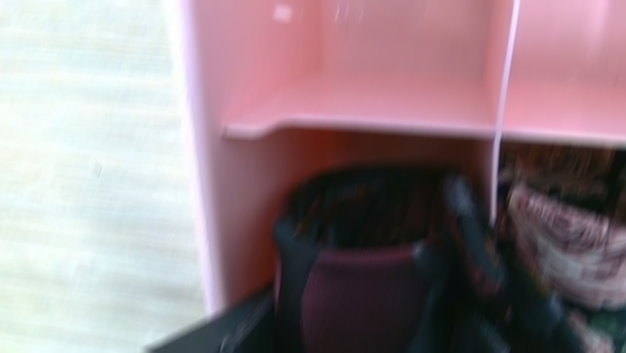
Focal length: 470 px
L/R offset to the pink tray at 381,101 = Right by 5 mm.
